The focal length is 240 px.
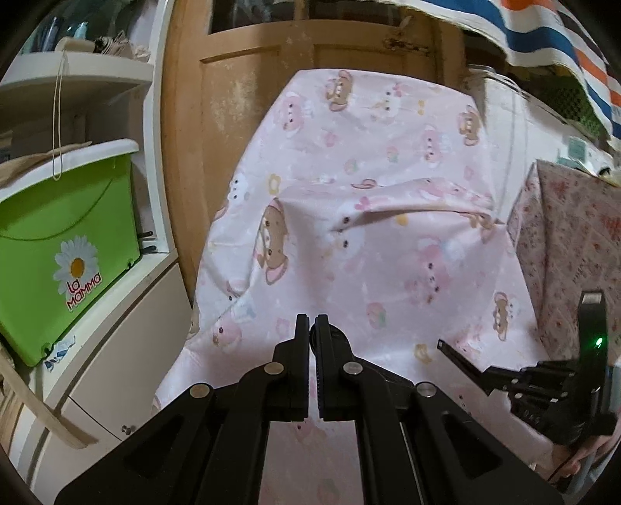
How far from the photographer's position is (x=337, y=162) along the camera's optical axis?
39.9cm

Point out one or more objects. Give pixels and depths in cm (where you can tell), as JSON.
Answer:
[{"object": "green bin", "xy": [65, 248]}, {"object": "floral-covered block", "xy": [574, 252]}, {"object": "wooden door", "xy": [240, 98], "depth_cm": 49.4}, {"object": "white cabinet", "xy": [117, 349], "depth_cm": 31.1}]

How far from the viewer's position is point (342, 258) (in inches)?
9.67

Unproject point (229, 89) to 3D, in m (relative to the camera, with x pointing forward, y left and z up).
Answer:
(0.482, 0.209, 0.444)

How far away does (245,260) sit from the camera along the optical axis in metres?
0.34

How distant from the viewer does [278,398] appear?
0.07m

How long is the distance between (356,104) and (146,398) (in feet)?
2.42

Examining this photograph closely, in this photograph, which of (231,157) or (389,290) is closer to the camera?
(389,290)

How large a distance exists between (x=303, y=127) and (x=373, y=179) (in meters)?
0.15

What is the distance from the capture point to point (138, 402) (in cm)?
33.7

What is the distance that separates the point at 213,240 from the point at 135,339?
283 mm

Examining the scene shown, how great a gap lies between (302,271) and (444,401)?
0.21 metres

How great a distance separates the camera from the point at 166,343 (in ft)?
1.57

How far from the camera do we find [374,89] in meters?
0.35

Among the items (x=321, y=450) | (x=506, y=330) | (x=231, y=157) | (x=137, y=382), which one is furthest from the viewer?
(x=231, y=157)

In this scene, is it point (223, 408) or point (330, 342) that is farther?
point (330, 342)

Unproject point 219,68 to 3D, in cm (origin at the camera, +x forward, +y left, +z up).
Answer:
(45.0, 24.0, 50.7)

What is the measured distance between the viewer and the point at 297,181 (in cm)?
39.8
